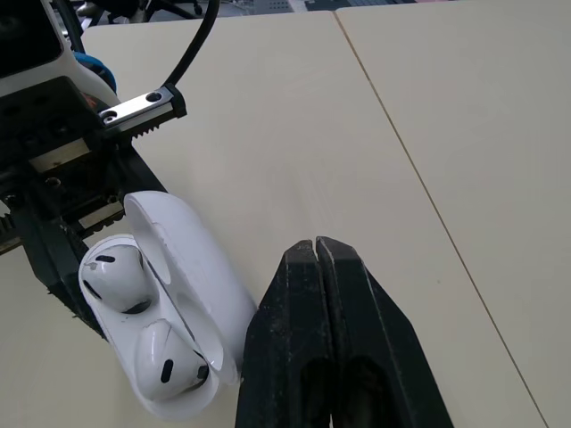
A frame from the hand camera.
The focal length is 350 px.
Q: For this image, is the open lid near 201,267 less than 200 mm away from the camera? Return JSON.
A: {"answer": true}
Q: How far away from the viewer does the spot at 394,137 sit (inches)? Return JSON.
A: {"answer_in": 13.7}
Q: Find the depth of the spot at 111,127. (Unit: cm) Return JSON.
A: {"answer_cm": 13.6}
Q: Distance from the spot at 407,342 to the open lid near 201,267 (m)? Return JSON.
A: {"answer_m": 0.045}
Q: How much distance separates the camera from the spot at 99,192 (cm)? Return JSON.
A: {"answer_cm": 14.8}
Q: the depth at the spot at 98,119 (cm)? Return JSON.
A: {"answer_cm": 13.1}
